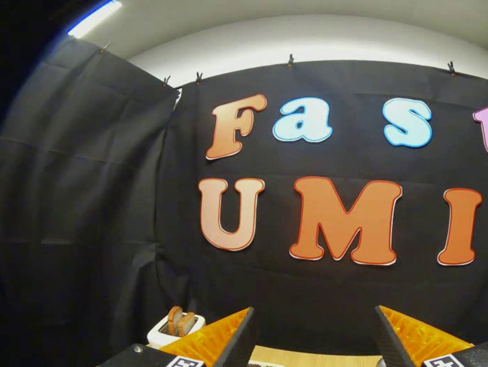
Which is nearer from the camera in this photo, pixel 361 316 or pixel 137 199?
pixel 361 316

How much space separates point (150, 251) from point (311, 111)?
3.120ft

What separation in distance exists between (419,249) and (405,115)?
54.3 cm

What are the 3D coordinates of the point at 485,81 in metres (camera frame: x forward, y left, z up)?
(0.469, -0.931, 0.603)

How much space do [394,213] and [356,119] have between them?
398mm

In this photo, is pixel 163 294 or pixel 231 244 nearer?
pixel 231 244

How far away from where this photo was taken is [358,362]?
0.439m

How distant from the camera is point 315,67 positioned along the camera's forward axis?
85.1cm

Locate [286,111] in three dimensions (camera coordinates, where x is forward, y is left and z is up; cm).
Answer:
(85.4, -14.3, 32.8)

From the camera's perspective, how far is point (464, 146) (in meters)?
0.500

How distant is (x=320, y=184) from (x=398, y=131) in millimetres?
347

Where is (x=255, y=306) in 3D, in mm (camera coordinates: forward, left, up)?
(762, -13, -528)

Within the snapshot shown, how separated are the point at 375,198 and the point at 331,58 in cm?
78.2

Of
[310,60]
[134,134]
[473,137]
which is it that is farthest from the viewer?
[134,134]

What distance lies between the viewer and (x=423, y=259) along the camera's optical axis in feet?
1.676

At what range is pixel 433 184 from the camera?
1.770 feet

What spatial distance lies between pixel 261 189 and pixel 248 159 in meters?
0.144

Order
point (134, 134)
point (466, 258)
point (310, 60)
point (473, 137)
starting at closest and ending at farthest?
1. point (466, 258)
2. point (473, 137)
3. point (310, 60)
4. point (134, 134)

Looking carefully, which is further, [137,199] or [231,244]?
[137,199]

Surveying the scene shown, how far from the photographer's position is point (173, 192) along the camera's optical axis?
1024mm

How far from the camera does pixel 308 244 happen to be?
70.5cm

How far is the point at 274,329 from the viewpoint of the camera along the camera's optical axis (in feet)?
2.324

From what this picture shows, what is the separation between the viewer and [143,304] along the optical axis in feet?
2.805
